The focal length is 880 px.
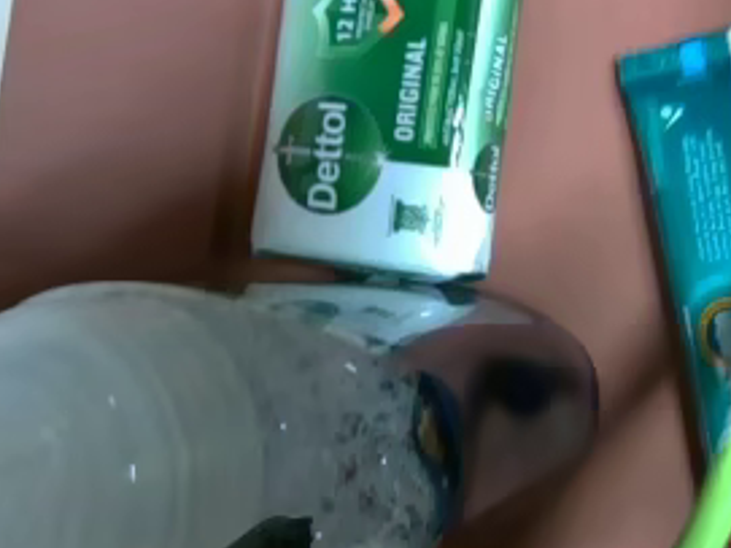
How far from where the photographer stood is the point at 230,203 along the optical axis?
25.0 centimetres

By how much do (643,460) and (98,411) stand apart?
135mm

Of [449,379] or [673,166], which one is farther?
[673,166]

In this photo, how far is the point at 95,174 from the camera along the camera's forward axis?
0.21 meters

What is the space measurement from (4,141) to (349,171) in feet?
0.22

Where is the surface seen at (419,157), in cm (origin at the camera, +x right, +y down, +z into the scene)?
(1.2, -2.6, 19.7)

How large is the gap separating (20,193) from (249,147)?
7.3 cm

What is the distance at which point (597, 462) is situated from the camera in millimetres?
205

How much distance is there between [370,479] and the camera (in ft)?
0.40

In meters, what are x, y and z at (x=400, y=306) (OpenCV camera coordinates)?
(0.007, 0.006, 0.171)

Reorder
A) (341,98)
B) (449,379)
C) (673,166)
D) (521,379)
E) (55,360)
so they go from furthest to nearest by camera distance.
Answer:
(341,98) → (673,166) → (521,379) → (449,379) → (55,360)

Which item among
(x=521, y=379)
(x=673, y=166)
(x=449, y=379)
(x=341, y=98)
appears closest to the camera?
(x=449, y=379)

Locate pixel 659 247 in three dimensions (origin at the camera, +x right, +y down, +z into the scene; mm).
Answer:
(69, -6, 197)

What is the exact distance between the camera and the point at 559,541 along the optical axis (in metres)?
0.21

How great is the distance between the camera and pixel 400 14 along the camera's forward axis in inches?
7.87

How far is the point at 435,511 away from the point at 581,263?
9.8 cm

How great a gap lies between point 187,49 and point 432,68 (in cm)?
6.4

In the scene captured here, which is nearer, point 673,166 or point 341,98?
point 673,166

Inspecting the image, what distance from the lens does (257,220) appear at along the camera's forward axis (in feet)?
0.72

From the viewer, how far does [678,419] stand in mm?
195

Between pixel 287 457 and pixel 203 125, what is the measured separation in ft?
0.44

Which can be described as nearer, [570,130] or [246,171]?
[570,130]

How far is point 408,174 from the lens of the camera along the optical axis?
7.82 inches
